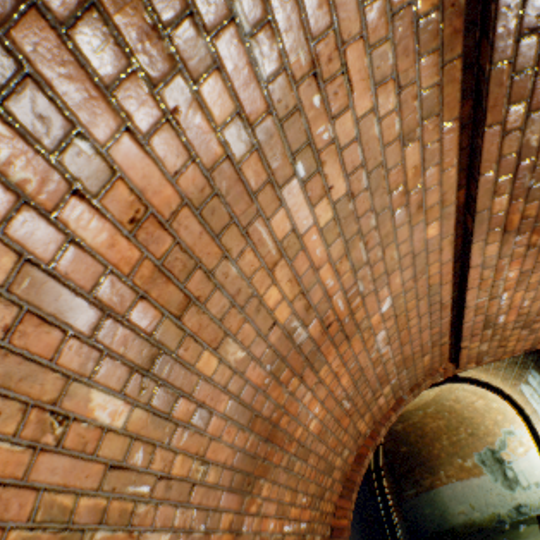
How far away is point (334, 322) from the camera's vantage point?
2.92m

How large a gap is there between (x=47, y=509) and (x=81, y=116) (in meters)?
0.97

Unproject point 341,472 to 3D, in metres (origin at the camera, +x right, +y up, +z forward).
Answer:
(0.65, -1.81, 4.69)

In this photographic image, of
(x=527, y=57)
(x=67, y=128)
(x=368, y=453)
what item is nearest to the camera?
(x=67, y=128)

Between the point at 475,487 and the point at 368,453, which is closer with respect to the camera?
the point at 368,453

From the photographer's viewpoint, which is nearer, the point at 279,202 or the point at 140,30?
the point at 140,30

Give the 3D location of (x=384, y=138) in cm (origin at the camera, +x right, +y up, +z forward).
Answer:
(45, 49, 213)

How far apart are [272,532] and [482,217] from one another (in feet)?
7.16

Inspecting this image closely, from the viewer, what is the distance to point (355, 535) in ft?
25.8

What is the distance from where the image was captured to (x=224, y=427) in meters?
2.32

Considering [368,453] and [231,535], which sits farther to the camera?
[368,453]

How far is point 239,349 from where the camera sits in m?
2.23

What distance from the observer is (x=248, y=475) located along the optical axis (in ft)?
8.86

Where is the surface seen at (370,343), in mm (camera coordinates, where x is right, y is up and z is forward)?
(679, -494, 3550)

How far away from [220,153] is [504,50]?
41.1 inches

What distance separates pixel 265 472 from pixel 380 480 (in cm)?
1237

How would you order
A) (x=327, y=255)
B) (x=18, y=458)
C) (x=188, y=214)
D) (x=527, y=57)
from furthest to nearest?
(x=327, y=255)
(x=527, y=57)
(x=188, y=214)
(x=18, y=458)

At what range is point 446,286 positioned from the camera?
3598mm

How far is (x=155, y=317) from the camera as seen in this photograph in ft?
5.55

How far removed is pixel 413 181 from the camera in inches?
96.8

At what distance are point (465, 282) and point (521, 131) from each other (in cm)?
139

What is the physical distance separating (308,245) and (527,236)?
1.52 meters

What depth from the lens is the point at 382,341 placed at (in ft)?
12.1
